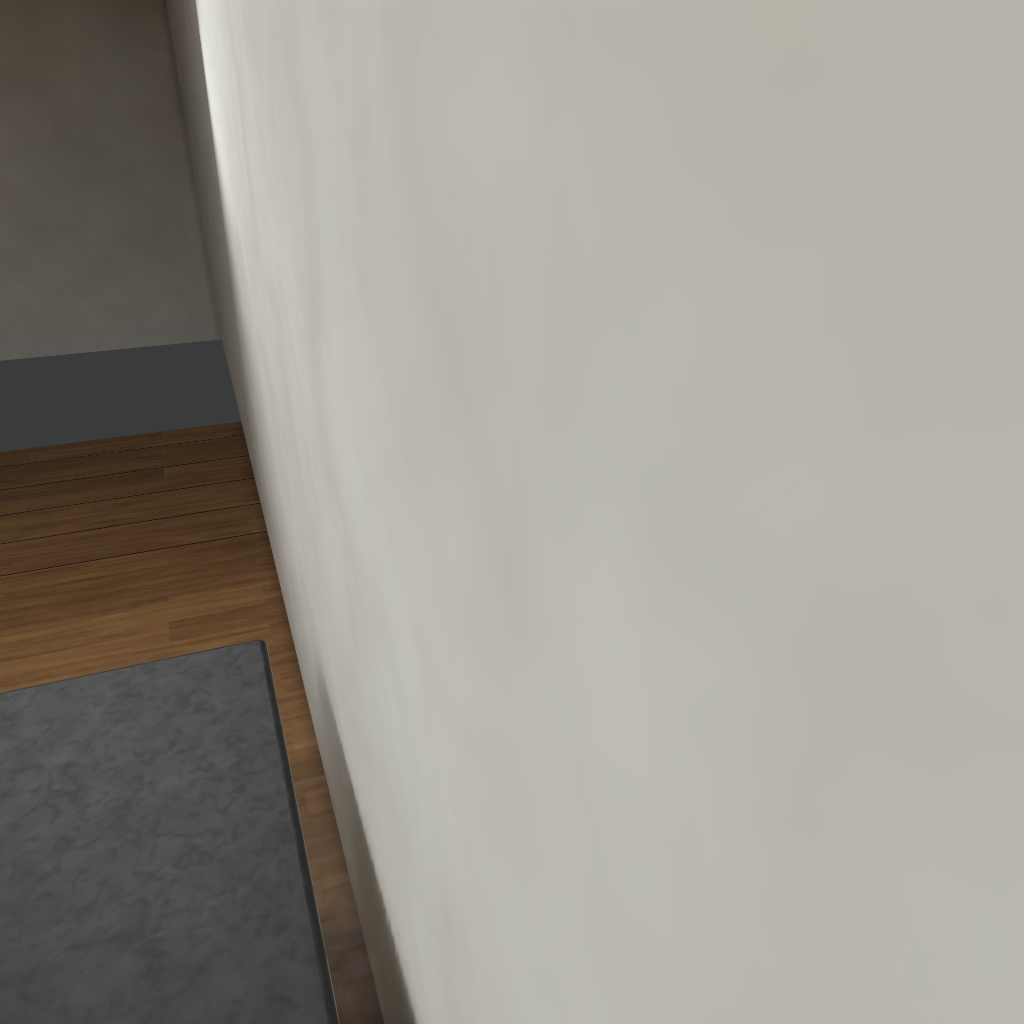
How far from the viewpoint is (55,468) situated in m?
3.984

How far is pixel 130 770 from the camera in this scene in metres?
1.387

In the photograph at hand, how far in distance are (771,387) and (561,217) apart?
120mm

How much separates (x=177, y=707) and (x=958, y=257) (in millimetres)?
1593

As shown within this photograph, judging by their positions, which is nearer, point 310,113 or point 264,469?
point 310,113

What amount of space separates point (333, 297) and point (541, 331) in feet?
1.650

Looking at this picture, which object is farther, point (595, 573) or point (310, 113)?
point (310, 113)

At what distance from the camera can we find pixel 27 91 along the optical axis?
15.441 ft

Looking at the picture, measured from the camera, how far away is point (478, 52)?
1.055 feet

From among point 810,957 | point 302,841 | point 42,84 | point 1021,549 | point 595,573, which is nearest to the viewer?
point 1021,549

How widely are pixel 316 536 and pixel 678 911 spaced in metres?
1.128

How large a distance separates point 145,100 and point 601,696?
569.2cm

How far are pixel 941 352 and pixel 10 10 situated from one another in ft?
19.201

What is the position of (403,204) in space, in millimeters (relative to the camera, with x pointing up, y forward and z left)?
(173, 468, 61)

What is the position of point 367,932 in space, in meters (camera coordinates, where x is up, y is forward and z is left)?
(-0.898, 1.775, 0.309)

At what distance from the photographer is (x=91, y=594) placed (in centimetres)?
308.9

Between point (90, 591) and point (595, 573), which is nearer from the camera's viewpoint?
point (595, 573)

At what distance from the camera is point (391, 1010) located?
4.967ft

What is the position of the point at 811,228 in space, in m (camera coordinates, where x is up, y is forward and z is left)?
(0.057, 0.167, -0.060)

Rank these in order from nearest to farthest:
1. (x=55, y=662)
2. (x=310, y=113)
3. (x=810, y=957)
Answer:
(x=810, y=957)
(x=310, y=113)
(x=55, y=662)

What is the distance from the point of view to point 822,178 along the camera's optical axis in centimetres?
16.2

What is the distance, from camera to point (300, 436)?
51.65 inches

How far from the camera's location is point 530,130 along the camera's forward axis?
0.944ft
